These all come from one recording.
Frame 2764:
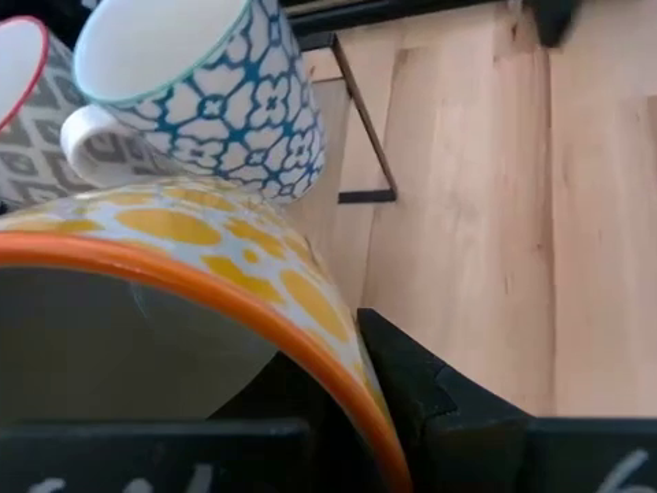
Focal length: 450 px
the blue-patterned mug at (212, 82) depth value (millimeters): 156
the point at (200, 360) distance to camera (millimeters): 161
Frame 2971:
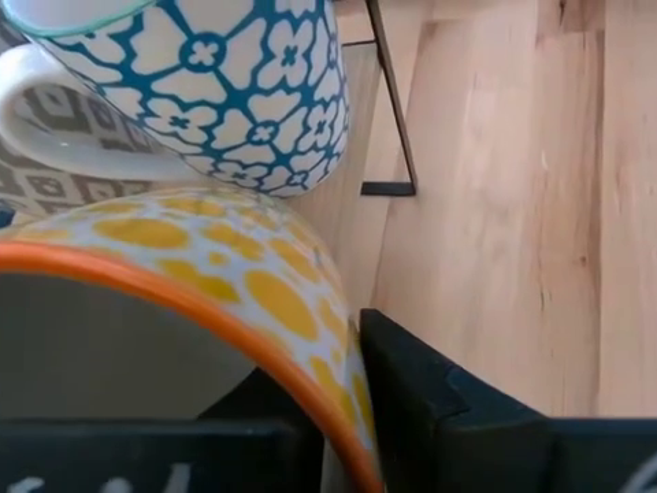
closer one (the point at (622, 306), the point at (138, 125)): point at (138, 125)
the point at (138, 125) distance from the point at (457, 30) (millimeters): 343
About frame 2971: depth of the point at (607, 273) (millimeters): 282
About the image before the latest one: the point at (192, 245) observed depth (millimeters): 76
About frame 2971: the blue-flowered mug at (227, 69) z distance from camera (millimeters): 116
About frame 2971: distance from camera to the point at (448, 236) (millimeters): 321
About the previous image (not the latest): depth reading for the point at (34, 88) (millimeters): 180
